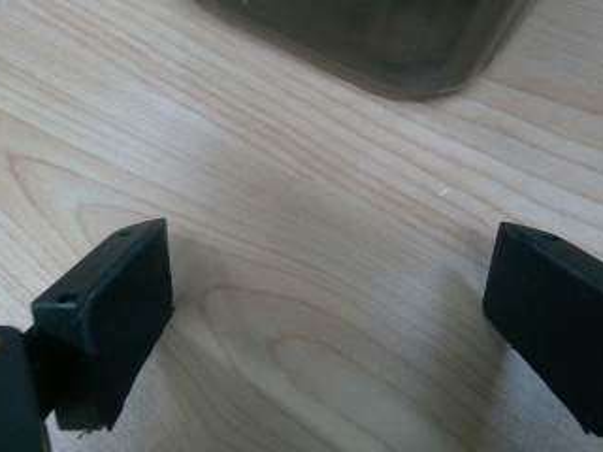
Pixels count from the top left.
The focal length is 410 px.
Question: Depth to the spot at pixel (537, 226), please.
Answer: Roughly 0.114 m from the viewpoint.

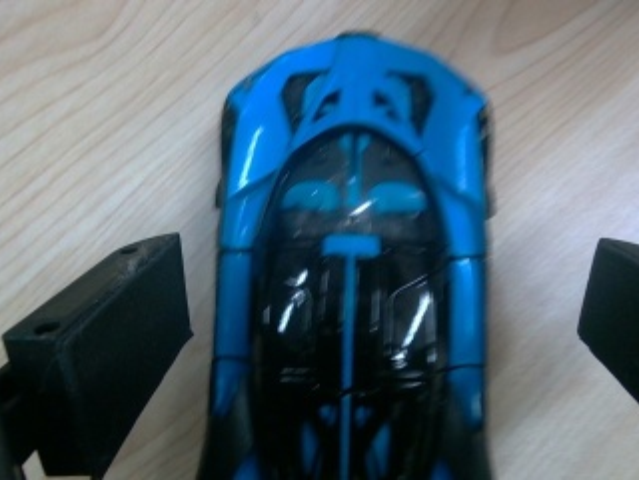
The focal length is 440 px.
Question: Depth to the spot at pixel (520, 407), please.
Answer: Roughly 0.115 m from the viewpoint.

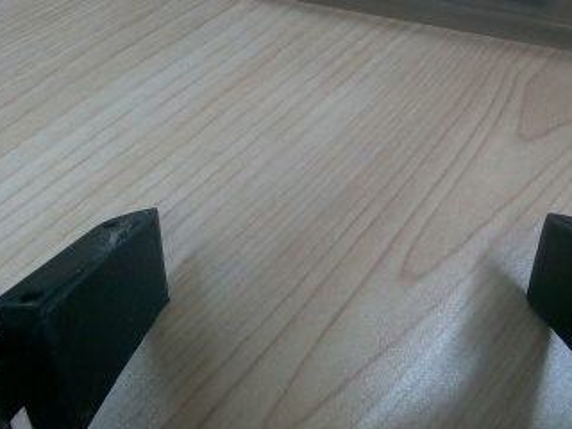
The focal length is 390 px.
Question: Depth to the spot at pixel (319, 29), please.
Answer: Roughly 0.137 m from the viewpoint.

